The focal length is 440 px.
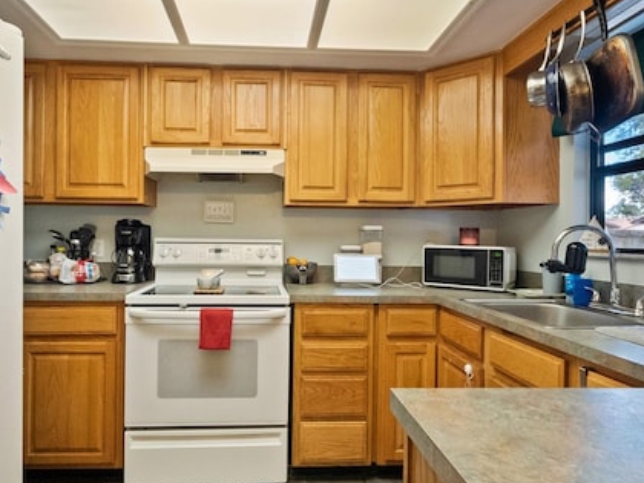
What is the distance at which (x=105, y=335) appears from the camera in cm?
205

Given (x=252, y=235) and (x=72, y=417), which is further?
(x=252, y=235)

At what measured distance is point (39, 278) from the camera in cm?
229

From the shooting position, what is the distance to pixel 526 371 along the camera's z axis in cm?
156

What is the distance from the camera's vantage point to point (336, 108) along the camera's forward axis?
8.48 ft

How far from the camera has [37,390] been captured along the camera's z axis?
1996mm

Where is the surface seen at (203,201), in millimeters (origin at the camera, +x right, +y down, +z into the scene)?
(-757, -247, 2748)

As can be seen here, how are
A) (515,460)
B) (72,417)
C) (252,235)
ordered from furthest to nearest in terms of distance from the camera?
1. (252,235)
2. (72,417)
3. (515,460)

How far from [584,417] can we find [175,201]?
8.14 feet

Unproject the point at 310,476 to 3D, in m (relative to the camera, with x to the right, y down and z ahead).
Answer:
(-0.06, 1.19, 2.20)

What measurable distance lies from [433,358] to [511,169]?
1057 millimetres

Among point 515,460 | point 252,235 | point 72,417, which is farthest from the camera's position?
point 252,235

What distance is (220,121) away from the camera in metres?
2.49

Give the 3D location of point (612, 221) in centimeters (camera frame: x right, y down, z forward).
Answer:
(139, -9, 222)

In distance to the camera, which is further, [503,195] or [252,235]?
[252,235]

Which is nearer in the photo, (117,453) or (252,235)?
(117,453)

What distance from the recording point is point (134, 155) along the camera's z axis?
2.41m

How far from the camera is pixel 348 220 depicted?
287 cm

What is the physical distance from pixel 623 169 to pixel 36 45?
9.64ft

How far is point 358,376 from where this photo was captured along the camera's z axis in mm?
2217

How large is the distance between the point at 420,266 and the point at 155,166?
5.69 ft

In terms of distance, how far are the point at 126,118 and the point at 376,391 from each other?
199 cm

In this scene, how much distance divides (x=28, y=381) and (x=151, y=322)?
2.14ft
